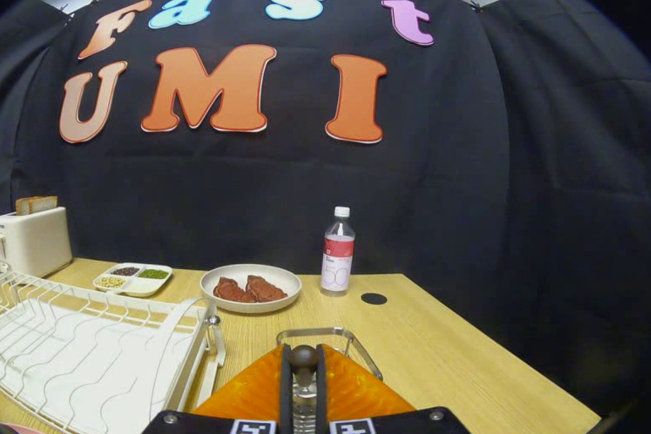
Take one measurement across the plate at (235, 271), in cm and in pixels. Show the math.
Real size ≈ 18.3 cm
Opposite edges: (201, 288), (300, 288)
Apparent size = 300 - 201 = 99 px
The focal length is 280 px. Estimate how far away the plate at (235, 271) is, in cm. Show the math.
Depth = focal length * real size / apparent size = 280 * 18.3 / 99 = 51.8 cm
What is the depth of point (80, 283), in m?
0.416
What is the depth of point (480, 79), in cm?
60.3
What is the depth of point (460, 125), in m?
0.637
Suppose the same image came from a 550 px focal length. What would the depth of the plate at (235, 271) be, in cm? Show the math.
Depth = focal length * real size / apparent size = 550 * 18.3 / 99 = 101.7 cm
